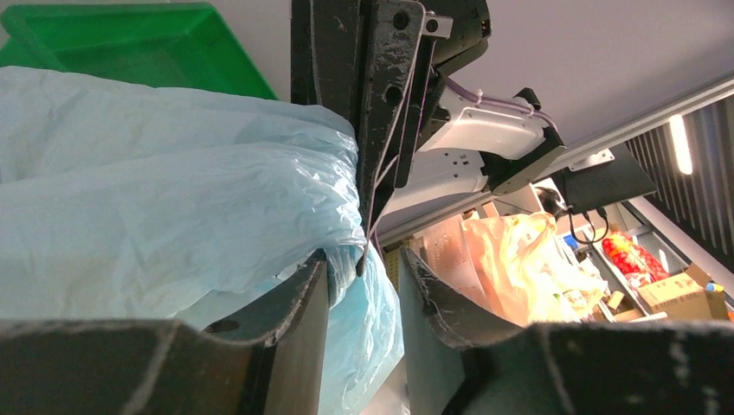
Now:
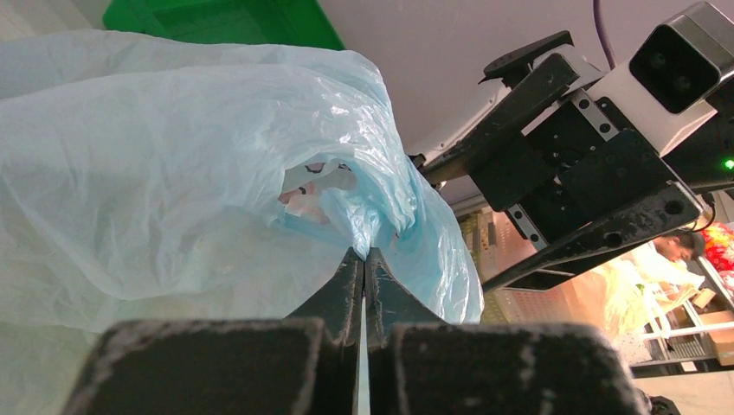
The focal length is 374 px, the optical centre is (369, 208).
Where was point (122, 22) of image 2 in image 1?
[15, 63]
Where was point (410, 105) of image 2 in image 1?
hidden
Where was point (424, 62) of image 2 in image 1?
hidden
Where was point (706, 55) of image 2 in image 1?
moved
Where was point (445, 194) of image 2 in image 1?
[376, 223]
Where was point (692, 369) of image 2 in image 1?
hidden
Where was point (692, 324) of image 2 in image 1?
hidden
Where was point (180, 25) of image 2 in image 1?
[88, 65]
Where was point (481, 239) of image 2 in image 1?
hidden
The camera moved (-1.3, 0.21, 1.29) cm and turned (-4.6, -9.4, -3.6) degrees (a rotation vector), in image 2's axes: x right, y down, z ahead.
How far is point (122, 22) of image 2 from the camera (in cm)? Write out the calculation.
Match in image 1: (15, 63)
Lens distortion: small
Without the rotation = (15, 63) rotated by (4.6, 9.4, 3.6) degrees = (116, 30)
Parallax in y = 30 − 22 = 8 px, too small to triangulate
Estimated depth ≈ 34.0 cm
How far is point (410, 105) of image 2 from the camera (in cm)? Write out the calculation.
Match in image 1: hidden, so can't triangulate
Estimated depth ≈ 78.5 cm
